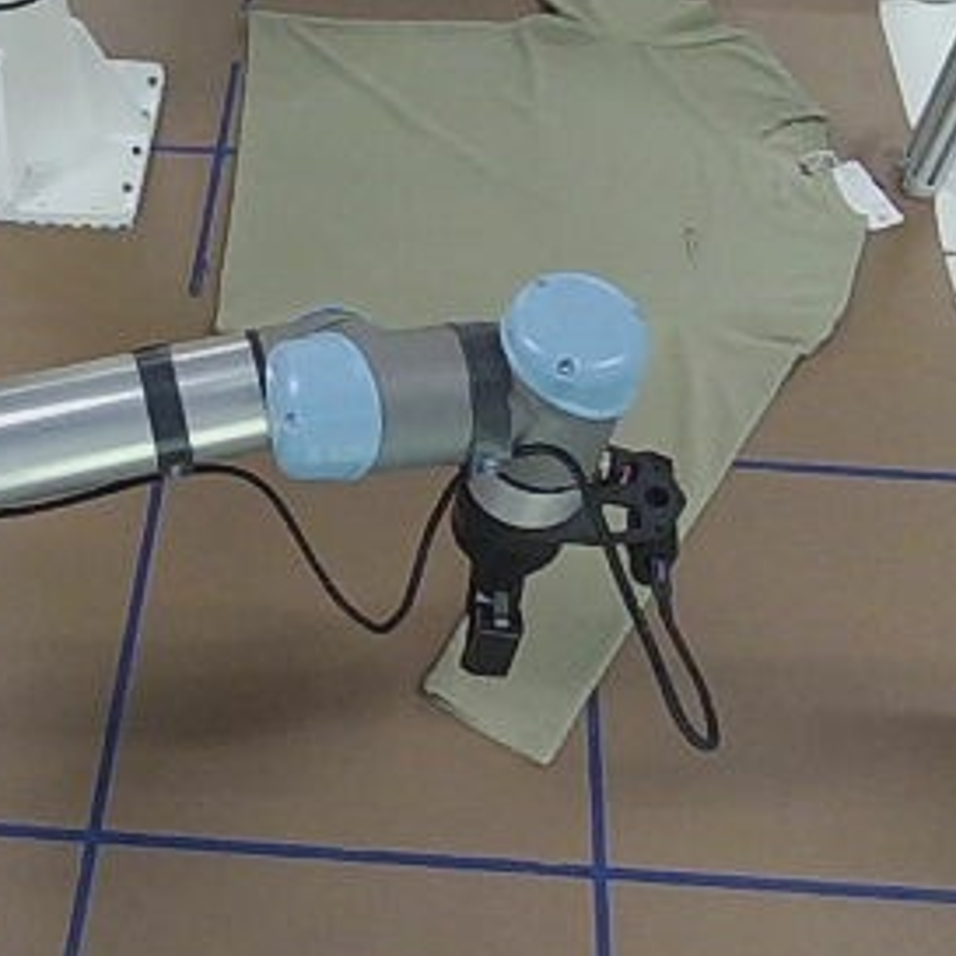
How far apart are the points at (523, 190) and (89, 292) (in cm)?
49.1
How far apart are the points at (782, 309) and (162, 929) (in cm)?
85.1
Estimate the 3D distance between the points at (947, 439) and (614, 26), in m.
0.677
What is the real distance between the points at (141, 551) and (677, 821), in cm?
51.2
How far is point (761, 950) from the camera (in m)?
0.971
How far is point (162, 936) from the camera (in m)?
0.976
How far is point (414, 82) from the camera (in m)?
1.549
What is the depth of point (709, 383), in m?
1.280
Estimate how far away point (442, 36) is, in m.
1.583
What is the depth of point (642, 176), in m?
1.452
